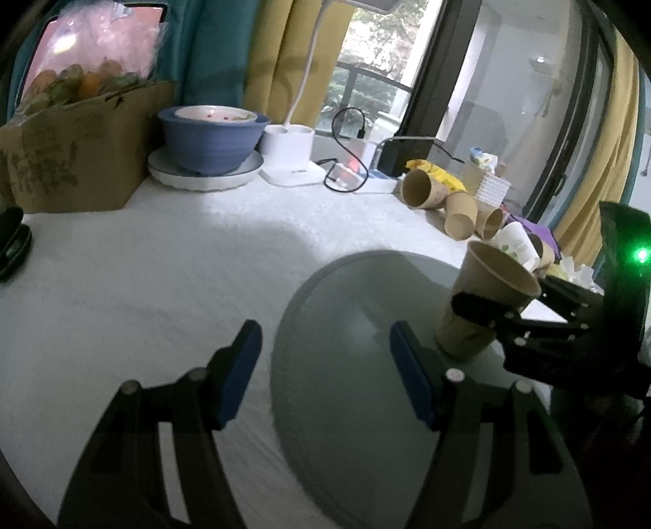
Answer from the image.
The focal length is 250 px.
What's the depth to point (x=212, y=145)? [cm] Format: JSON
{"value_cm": 25.9}

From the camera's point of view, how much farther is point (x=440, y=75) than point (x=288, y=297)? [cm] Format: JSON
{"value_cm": 20.7}

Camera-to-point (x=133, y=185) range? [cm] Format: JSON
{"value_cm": 23.6}

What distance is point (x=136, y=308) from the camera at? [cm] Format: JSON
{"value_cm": 14.4}

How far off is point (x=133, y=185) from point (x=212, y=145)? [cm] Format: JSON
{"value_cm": 11.6}

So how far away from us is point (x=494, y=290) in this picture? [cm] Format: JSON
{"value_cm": 13.9}

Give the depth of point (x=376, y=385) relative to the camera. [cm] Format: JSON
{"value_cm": 15.6}

